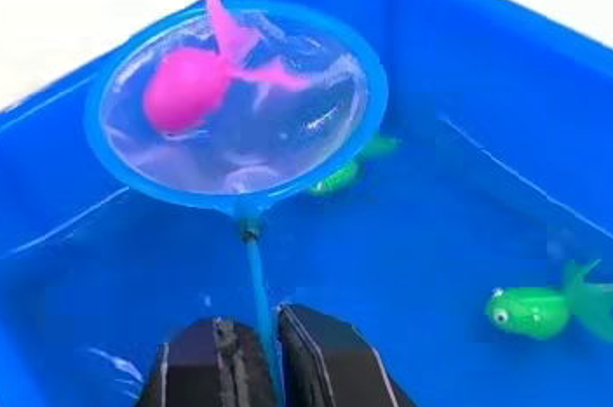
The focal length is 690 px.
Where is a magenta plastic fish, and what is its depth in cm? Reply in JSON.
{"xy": [185, 87], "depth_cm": 17.2}
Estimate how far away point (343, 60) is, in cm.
16.9
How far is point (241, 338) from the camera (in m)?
0.082
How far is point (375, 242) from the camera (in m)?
0.239
